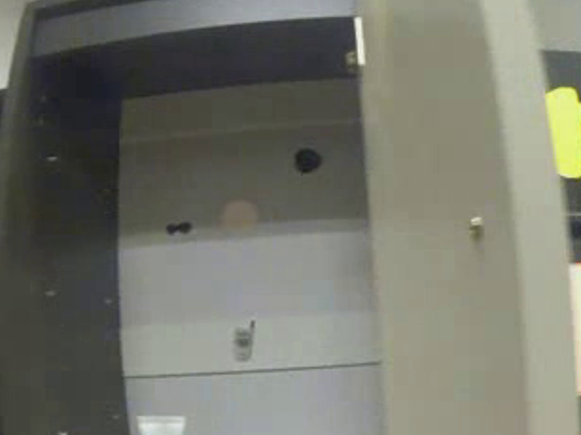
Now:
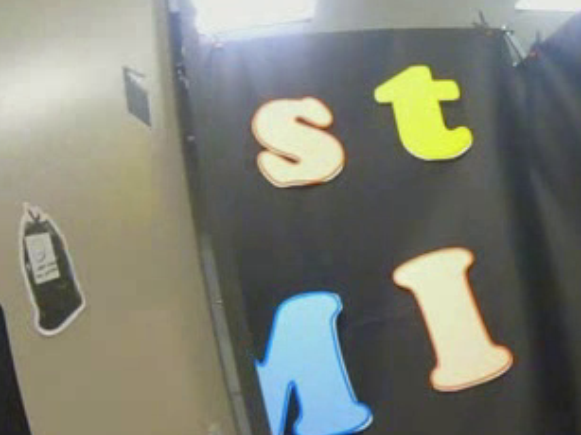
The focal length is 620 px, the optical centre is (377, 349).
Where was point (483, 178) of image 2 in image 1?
out of view
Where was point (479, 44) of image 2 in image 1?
out of view
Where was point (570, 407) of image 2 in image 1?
out of view
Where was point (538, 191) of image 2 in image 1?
out of view
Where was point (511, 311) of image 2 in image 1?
out of view
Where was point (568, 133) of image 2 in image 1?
out of view
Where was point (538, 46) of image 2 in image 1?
out of view
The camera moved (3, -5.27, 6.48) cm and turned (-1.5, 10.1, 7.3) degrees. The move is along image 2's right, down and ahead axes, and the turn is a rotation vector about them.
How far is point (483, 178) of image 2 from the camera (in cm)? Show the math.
Same point in image 1: out of view, so can't triangulate
Depth: about 134.7 cm
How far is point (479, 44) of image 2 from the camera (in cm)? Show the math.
Same point in image 1: out of view, so can't triangulate
Depth: about 143.0 cm
